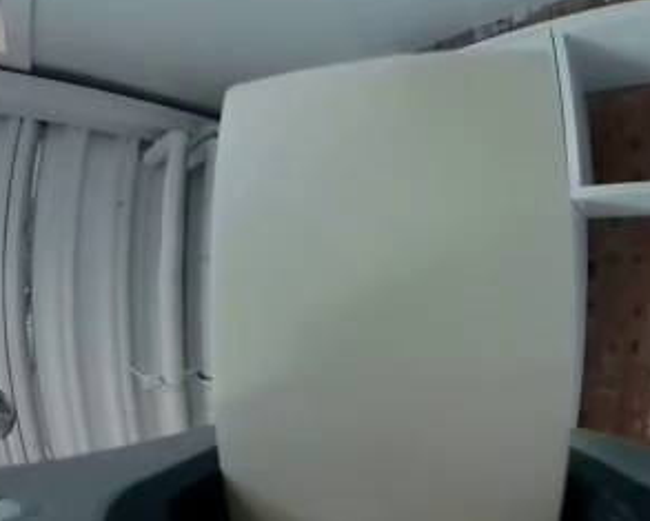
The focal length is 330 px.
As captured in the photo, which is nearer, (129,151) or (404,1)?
(404,1)

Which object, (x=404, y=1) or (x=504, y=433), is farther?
(x=404, y=1)

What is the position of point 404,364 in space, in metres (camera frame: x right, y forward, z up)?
(0.017, 0.069, -0.023)

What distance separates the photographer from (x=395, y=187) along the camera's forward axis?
2.78 inches

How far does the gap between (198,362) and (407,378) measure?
160.4cm

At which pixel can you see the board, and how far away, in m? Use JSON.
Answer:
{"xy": [393, 329], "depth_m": 0.070}

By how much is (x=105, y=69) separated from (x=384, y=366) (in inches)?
69.15

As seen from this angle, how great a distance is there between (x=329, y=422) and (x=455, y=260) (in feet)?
0.152

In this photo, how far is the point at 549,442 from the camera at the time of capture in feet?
0.194

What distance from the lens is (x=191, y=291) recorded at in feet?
5.016

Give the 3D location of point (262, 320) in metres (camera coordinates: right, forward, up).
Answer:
(-0.014, 0.078, -0.014)

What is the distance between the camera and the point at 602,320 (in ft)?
1.945

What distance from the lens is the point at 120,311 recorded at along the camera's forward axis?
160.4 cm

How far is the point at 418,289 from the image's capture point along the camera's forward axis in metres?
0.068

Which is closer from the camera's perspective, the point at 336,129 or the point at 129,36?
the point at 336,129

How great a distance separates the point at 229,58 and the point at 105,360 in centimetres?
148.8

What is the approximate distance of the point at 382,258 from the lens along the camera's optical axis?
2.78 inches

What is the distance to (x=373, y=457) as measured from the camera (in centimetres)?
7.0
